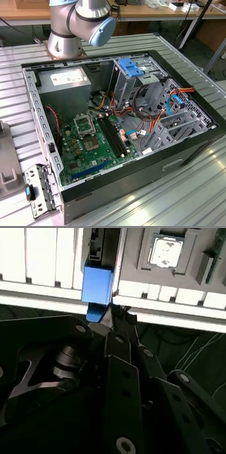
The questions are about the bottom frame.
The disk at x=97, y=286 — depth, in m? Reply in plain English.
=> The range from the camera to the disk at x=97, y=286 is 0.185 metres.
Can you tell me whether point x=159, y=253 or point x=118, y=353 is closer to the camera? Reply in plain English.
=> Weighing point x=159, y=253 against point x=118, y=353 for camera distance, the nearer is point x=118, y=353.
How far back from the lens is point x=10, y=322, in m? Reply in plain English.
=> The range from the camera to point x=10, y=322 is 0.093 metres.
what depth is point x=146, y=282 at
Give it in m. Reply in plain English.
=> The photo places point x=146, y=282 at a depth of 0.344 metres.
